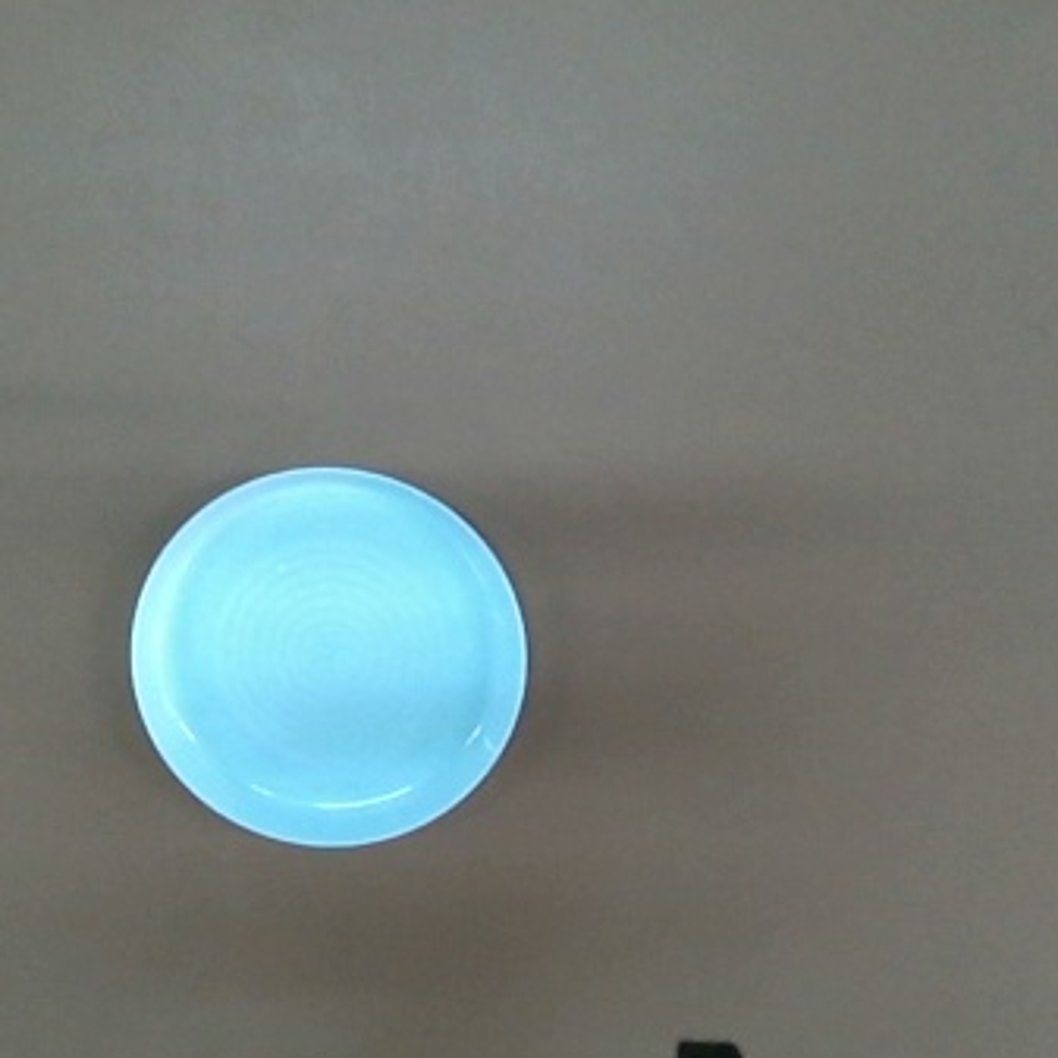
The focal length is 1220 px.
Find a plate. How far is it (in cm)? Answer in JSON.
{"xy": [328, 638], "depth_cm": 57.7}
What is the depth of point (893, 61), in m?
0.51
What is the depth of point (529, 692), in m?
0.58
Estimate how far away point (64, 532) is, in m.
0.57
